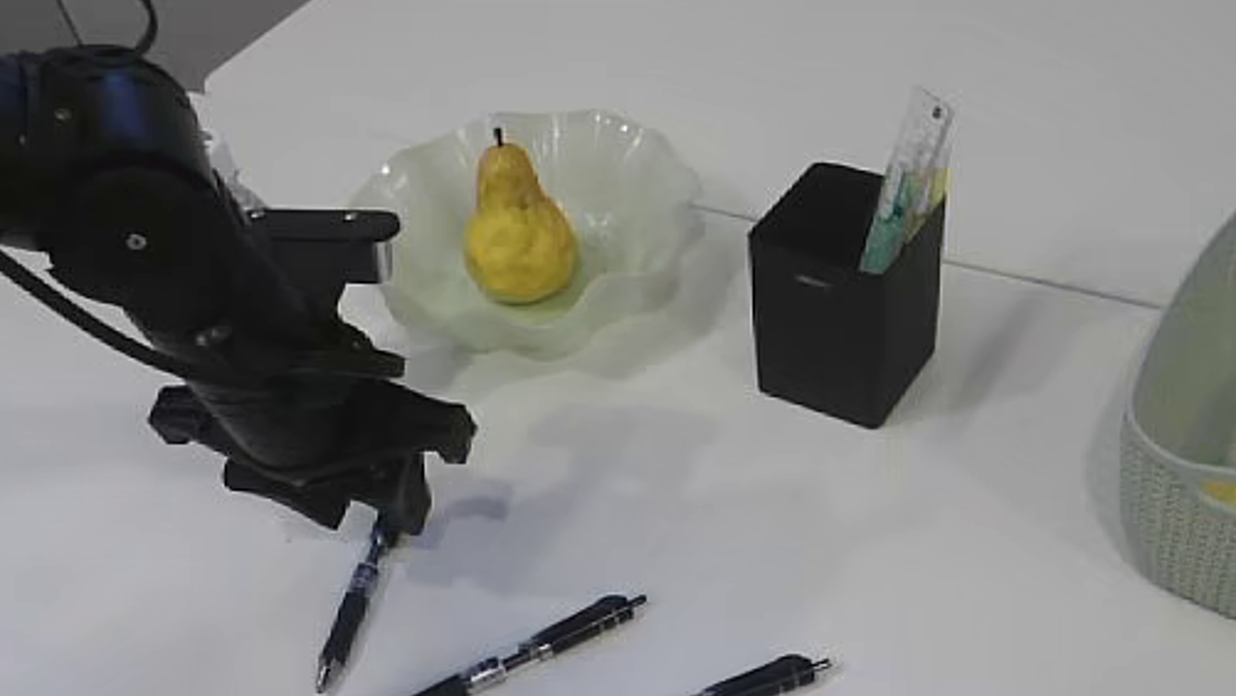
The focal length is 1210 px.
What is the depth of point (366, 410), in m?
0.51
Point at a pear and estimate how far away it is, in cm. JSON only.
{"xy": [524, 252], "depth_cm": 70.7}
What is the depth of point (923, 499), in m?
0.60
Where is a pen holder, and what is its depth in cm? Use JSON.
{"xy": [847, 339], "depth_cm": 59.9}
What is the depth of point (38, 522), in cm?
67.5
